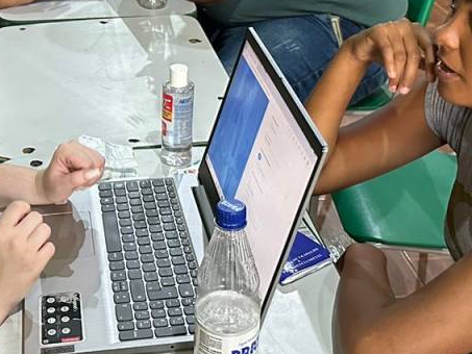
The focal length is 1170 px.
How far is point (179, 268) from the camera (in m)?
1.423
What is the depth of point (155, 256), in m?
1.444
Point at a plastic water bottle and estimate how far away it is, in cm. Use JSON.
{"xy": [227, 307], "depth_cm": 129.8}
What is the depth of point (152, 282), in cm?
139.8
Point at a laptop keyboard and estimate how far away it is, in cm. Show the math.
Position in the image: (148, 259)
Edge pixels: (137, 180), (160, 337)
Span in pixels = sqrt((160 - 137)**2 + (337 - 180)**2) = 159 px
True span ~ 19.7 cm
Depth = focal length * true span / span in pixels = 1170 * 19.7 / 159 = 145.0 cm
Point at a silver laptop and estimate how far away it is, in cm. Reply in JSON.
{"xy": [173, 227], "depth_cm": 150.1}
